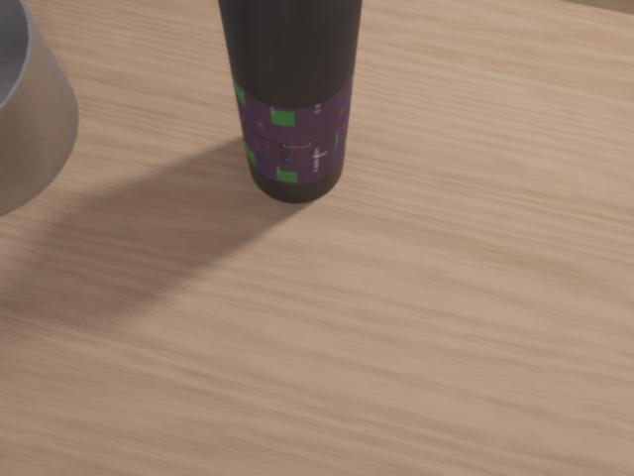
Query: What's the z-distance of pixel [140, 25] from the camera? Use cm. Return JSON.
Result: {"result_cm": 63.2}
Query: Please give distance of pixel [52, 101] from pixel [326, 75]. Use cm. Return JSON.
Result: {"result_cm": 26.3}
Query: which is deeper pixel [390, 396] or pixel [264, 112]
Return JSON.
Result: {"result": "pixel [390, 396]"}
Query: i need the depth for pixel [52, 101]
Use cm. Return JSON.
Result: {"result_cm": 52.6}
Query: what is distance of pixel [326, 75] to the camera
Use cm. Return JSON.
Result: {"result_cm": 39.5}
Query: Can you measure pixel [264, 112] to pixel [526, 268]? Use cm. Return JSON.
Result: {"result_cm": 27.1}
